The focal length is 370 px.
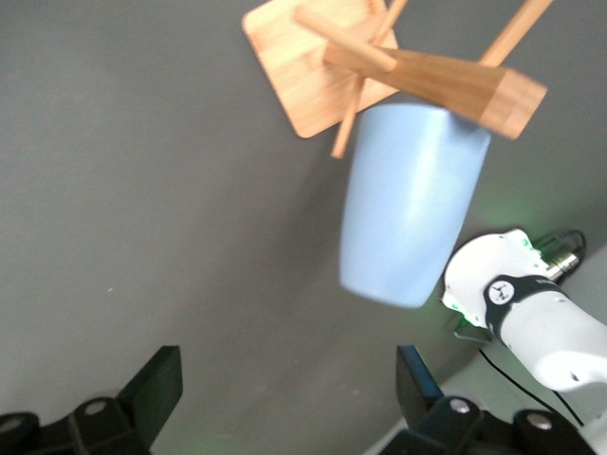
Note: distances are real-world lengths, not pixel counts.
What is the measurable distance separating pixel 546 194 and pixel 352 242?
1.826 feet

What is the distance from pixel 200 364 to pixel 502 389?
592 millimetres

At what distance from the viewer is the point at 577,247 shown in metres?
0.64

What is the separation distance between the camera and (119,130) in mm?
454

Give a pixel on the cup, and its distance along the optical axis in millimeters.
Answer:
(413,204), 198 millimeters

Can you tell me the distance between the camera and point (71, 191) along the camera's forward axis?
1.573 ft

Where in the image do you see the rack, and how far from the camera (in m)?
[304,65], 0.445 m

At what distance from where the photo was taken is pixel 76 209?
19.34 inches

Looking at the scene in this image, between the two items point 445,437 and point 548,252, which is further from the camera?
point 548,252

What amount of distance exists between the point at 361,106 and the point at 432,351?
0.53m

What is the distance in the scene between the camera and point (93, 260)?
530mm

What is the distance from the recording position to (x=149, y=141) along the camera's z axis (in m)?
0.47

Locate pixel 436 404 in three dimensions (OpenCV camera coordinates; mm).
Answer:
(39, 52, 108)

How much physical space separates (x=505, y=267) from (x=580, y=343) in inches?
6.25

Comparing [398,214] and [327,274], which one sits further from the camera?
[327,274]

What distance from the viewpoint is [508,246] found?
611 mm

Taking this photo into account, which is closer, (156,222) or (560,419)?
(560,419)

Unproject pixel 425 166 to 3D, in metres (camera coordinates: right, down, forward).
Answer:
(0.064, -0.033, 0.196)

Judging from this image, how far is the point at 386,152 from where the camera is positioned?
20.4cm
